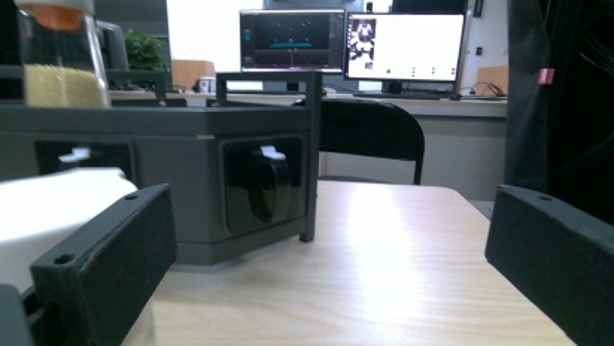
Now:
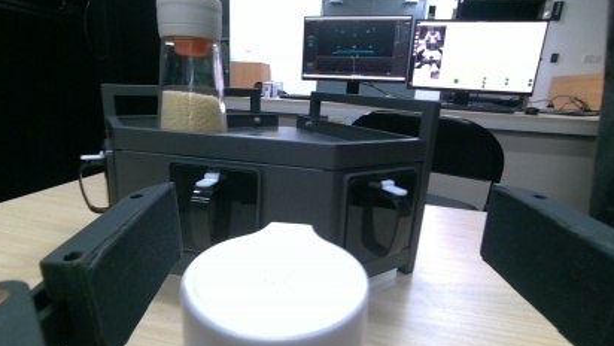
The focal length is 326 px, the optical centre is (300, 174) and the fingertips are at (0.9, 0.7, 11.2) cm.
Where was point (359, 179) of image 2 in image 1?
[236, 146]
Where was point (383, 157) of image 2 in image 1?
[263, 124]
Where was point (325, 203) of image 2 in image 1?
[201, 171]
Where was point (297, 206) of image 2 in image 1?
[172, 176]
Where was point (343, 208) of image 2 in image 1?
[221, 175]
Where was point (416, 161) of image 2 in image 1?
[302, 129]
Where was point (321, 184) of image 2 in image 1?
[194, 151]
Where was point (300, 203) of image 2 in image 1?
[175, 173]
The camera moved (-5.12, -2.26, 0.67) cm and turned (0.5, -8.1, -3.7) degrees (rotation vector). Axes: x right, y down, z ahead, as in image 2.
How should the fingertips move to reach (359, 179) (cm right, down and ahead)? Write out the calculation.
Same point in image 1: (236, 146)
Lens distortion: small
Without the rotation = (236, 146) rotated by (-0.5, 8.1, 3.7) degrees = (285, 147)
Disparity in x = 285 - 359 = -74 px
Pixels from centre = 285 - 300 = -15 px
Depth = (focal length * move right - pixels from centre * move ahead) / disparity = (326 * (-5.12) - (-15) * 0.67) / (-74) = (-1669.12 - (-10.05)) / (-74) = -1659.07 / (-74) = 22.4 cm
Right of the camera = (x - centre x) * depth / focal length = (359 - 300) * 22.4 / 326 = 4.1 cm
Down from the camera = (y - centre y) * depth / focal length = (179 - 174) * 22.4 / 326 = 0.3 cm
Offset = (right, down, depth) - fingertips = (4.1, 0.3, 22.4) - (0.9, 0.7, 11.2) = (3.2, -0.4, 11.2) cm
Would the fingertips close on that exact spot? no
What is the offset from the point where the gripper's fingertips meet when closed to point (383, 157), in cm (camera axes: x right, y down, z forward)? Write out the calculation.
Same point in image 1: (263, 124)
Lens distortion: small
Without the rotation = (263, 124) rotated by (-0.5, 8.1, 3.7) degrees = (312, 126)
Disparity in x = 312 - 383 = -71 px
Pixels from centre = 312 - 300 = 12 px
Depth = (focal length * move right - pixels from centre * move ahead) / disparity = (326 * (-5.12) - 12 * 0.67) / (-71) = (-1669.12 - 8.04) / (-71) = -1677.16 / (-71) = 23.6 cm
Right of the camera = (x - centre x) * depth / focal length = (383 - 300) * 23.6 / 326 = 6.0 cm
Down from the camera = (y - centre y) * depth / focal length = (157 - 174) * 23.6 / 326 = -1.2 cm
Offset = (right, down, depth) - fingertips = (6.0, -1.2, 23.6) - (0.9, 0.7, 11.2) = (5.1, -1.9, 12.4) cm
Would the fingertips close on that exact spot? no
